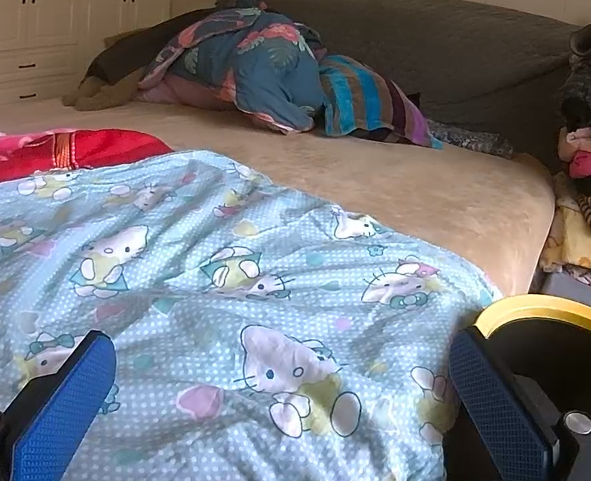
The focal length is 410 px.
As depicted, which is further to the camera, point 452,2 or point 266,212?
point 452,2

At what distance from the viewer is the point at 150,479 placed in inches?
7.85

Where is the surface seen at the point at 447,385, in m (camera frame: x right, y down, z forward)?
(0.140, 0.133, 0.342)

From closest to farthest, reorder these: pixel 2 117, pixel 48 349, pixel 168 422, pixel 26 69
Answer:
pixel 168 422 → pixel 48 349 → pixel 2 117 → pixel 26 69

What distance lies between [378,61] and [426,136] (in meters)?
0.679

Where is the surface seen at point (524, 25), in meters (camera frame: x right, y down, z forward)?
(0.988, -0.898, 1.369)

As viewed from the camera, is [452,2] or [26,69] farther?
[26,69]

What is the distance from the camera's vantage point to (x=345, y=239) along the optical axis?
55.1 centimetres

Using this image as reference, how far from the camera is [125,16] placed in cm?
255.6

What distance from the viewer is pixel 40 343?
300 millimetres

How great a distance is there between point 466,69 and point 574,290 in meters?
1.031

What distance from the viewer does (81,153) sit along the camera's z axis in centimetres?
69.9

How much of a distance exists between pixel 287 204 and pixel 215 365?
1.051 ft

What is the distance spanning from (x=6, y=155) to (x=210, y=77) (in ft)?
2.564

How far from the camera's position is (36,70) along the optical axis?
2.200 metres

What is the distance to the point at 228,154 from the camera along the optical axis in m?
0.980

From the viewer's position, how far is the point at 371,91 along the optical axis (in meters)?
1.247

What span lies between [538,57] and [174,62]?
4.826 ft

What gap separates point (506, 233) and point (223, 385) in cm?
61.7

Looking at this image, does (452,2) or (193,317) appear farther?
(452,2)

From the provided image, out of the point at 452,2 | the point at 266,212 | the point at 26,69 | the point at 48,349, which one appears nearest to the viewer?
the point at 48,349

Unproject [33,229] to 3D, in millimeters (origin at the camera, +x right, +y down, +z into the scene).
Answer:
(-336, -12, 451)

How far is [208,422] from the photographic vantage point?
0.255m
